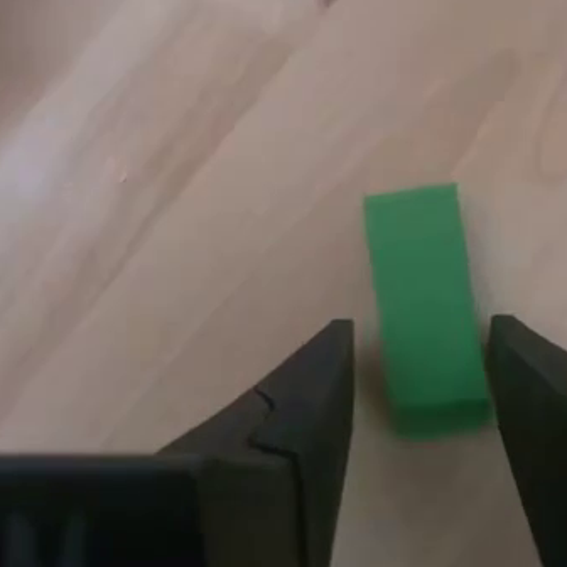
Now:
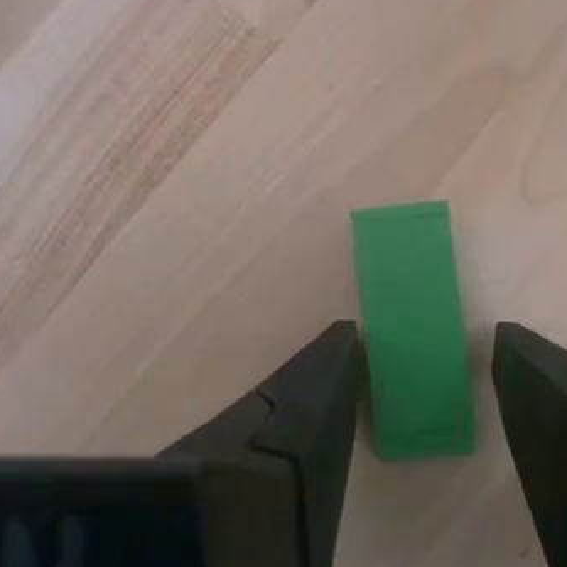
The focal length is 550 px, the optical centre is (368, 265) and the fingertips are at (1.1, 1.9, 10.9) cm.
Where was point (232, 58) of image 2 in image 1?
[252, 65]
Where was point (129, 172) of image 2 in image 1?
[159, 177]
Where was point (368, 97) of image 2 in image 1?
[376, 95]
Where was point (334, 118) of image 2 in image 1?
[345, 115]
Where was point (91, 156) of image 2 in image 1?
[129, 162]
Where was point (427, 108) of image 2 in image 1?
[431, 105]
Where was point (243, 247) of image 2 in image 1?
[264, 236]
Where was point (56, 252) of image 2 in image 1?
[103, 249]
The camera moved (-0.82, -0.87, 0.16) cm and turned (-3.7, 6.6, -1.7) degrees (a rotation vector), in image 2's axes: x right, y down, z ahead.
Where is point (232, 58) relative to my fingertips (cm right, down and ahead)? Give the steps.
Same point in image 1: (252, 65)
Lens distortion: small
Corrected for the turn = (252, 65) rotated by (3.7, -6.6, 1.7) degrees = (187, 12)
Parallax in y = 12 - 58 = -46 px
Pixels from centre = 12 - 265 = -253 px
Depth = (focal length * move down - pixels from centre * move ahead) / parallax = (550 * (-0.87) - (-253) * 0.16) / (-46) = (-478.5 - (-40.48)) / (-46) = -438.02 / (-46) = 9.5 cm
Right of the camera = (x - centre x) * depth / focal length = (232 - 368) * 9.5 / 550 = -2.3 cm
Down from the camera = (y - centre y) * depth / focal length = (58 - 265) * 9.5 / 550 = -3.6 cm
Offset = (right, down, depth) - fingertips = (-2.3, -3.6, 9.5) - (1.1, 1.9, 10.9) = (-3.4, -5.5, -1.4) cm
If I closed now, would that point be between the fingertips? no
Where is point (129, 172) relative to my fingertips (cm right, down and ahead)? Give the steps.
Same point in image 1: (159, 177)
Lens distortion: small
Corrected for the turn = (159, 177) rotated by (3.7, -6.6, 1.7) degrees = (83, 127)
Parallax in x = 83 - 129 = -46 px
Pixels from centre = 83 - 368 = -285 px
Depth = (focal length * move right - pixels from centre * move ahead) / parallax = (550 * (-0.82) - (-285) * 0.16) / (-46) = (-451 - (-45.6)) / (-46) = -405.4 / (-46) = 8.8 cm
Right of the camera = (x - centre x) * depth / focal length = (129 - 368) * 8.8 / 550 = -3.8 cm
Down from the camera = (y - centre y) * depth / focal length = (172 - 265) * 8.8 / 550 = -1.5 cm
Offset = (right, down, depth) - fingertips = (-3.8, -1.5, 8.8) - (1.1, 1.9, 10.9) = (-4.9, -3.4, -2.1) cm
If I closed now, would that point be between the fingertips? no
